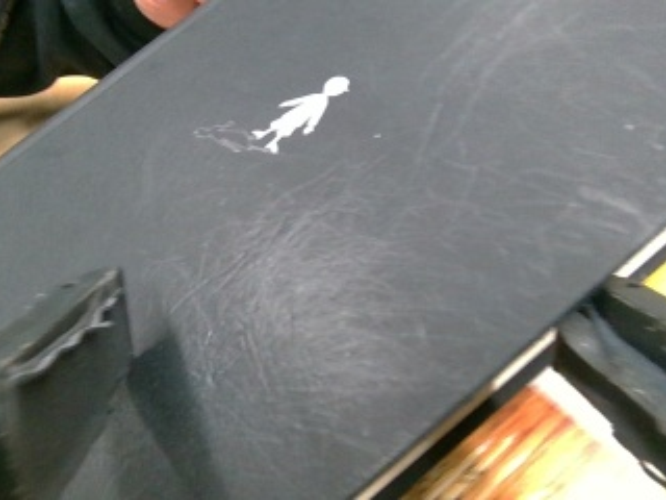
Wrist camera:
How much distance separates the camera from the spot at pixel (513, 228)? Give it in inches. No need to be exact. Roughly 4in from the viewpoint.
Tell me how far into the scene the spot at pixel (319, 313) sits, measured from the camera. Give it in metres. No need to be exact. It's roughly 0.10m from the lens.
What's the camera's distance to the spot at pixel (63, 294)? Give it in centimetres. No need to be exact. 7cm.
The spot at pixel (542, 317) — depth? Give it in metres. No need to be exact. That's 0.08m.
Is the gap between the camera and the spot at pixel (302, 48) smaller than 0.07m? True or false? false
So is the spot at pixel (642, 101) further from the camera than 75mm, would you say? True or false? true
